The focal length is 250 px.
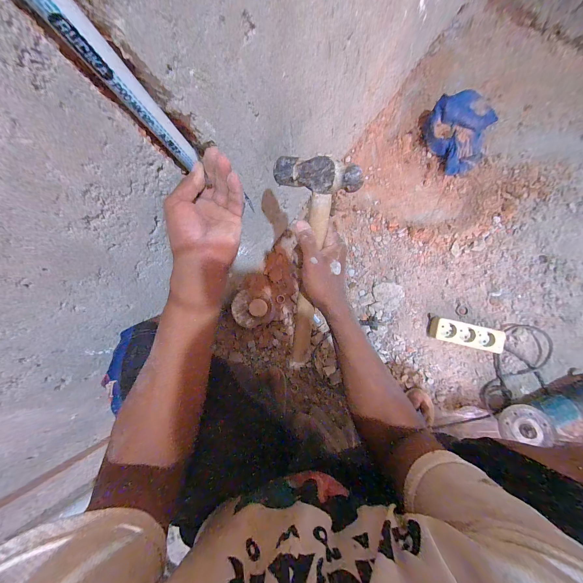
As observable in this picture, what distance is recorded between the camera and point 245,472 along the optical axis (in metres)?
0.613

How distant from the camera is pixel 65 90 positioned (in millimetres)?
173

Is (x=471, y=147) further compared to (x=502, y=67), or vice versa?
(x=502, y=67)

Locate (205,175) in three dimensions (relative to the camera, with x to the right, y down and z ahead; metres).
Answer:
(-0.096, -0.130, 0.283)

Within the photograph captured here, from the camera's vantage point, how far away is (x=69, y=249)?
24.6 cm

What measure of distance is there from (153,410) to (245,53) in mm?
382

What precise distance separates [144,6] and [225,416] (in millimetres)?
710

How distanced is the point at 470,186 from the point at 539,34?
1.462ft

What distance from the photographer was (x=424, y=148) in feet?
2.301

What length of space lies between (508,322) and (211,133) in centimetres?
77.8

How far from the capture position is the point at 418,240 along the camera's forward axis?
0.691m

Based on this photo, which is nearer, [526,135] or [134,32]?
[134,32]

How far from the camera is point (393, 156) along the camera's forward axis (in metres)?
0.731

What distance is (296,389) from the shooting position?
698mm

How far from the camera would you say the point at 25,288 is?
0.236 metres

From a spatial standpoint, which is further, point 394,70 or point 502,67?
point 502,67

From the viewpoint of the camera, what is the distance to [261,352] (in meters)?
0.713

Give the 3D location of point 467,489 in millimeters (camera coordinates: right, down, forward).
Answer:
(169, 190, 244)

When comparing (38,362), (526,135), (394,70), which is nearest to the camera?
(38,362)

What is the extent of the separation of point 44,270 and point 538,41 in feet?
3.963

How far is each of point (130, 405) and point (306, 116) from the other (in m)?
0.484

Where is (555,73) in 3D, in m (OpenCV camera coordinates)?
(0.717, -0.592, 0.690)

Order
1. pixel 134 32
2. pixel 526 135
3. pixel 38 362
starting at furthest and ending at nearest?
pixel 526 135 > pixel 38 362 > pixel 134 32
